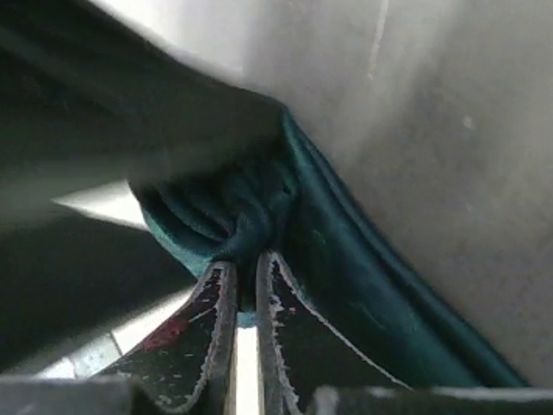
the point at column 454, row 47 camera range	10.4 centimetres
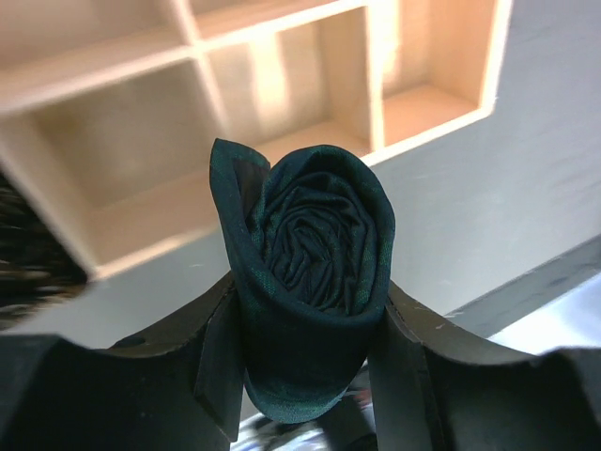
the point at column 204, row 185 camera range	20.3 centimetres
